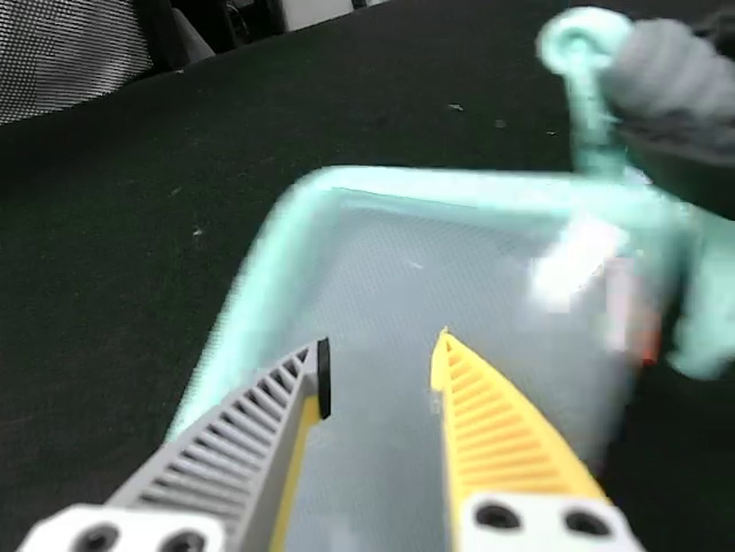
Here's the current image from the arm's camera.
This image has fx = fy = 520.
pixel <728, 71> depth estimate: 123 mm
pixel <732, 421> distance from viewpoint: 193 mm
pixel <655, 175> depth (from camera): 124 mm
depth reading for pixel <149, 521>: 71 mm
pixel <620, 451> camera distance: 199 mm
